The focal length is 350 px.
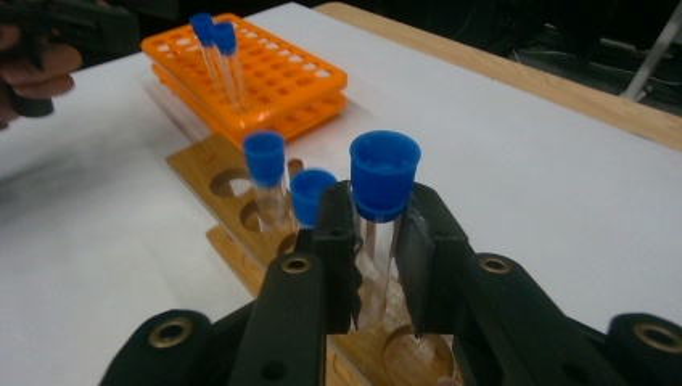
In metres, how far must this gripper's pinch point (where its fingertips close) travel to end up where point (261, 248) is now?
0.059

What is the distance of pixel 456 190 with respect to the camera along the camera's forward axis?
0.283 metres

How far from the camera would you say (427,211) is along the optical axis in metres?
0.081

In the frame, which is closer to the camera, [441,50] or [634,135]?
[634,135]

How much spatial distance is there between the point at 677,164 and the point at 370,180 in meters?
0.355

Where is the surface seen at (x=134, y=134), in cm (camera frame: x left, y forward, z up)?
(21.4, 36.1, 6.1)

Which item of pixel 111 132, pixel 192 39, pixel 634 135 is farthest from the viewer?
pixel 192 39

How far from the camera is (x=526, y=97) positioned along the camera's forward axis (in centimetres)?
37.3

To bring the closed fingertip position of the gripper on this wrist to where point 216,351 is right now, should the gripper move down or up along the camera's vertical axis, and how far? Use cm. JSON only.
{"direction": "down", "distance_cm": 2.0}

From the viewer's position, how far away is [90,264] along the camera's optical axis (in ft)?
0.824

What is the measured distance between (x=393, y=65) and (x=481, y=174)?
210mm

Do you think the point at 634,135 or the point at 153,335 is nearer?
the point at 153,335

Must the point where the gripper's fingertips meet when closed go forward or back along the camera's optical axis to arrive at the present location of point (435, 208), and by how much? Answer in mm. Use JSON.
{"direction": "back", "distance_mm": 30}

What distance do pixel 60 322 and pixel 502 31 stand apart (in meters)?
1.879

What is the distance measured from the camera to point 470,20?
1.439m

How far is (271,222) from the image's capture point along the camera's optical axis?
0.513 ft

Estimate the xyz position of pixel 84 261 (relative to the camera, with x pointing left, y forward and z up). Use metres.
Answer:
(0.187, 0.254, -0.050)

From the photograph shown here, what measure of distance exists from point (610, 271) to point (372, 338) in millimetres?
197

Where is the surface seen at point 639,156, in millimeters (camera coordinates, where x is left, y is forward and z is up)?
(-259, 300, 31)

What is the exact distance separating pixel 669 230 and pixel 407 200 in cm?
27.7

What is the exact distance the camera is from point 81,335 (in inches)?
8.48

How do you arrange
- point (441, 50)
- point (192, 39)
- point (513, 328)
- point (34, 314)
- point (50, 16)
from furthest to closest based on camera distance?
point (441, 50) > point (192, 39) > point (34, 314) > point (50, 16) > point (513, 328)

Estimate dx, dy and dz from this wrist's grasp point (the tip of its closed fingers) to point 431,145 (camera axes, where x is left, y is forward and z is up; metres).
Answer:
(-0.076, 0.212, 0.050)

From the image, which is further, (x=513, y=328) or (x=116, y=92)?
(x=116, y=92)

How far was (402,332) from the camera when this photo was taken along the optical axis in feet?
0.410

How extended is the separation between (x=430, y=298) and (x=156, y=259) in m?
0.233

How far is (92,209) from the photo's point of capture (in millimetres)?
289
